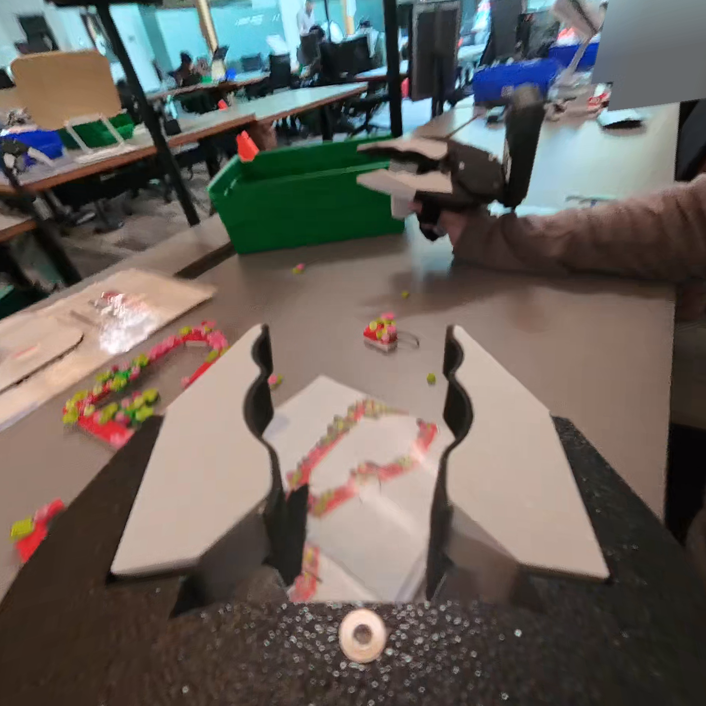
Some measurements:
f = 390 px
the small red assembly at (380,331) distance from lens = 38.4 cm
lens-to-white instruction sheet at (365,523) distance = 24.2 cm
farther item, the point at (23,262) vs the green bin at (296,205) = The point at (23,262)
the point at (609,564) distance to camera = 6.0 cm
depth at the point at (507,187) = 43.4 cm
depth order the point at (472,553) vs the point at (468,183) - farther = The point at (468,183)
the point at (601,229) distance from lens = 40.2 cm
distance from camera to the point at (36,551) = 6.2 cm
